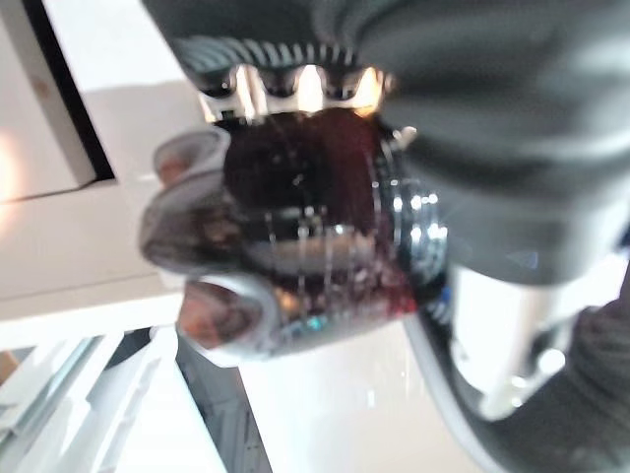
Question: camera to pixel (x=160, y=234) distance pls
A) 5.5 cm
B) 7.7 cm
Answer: B

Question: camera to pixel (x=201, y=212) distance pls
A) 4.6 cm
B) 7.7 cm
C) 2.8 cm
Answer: B

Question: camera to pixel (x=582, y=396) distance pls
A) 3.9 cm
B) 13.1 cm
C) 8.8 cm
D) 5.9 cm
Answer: C

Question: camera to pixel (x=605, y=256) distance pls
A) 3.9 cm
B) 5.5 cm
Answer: B

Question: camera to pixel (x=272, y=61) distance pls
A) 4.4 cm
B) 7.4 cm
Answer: B

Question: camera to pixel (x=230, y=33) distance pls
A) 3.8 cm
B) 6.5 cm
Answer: B

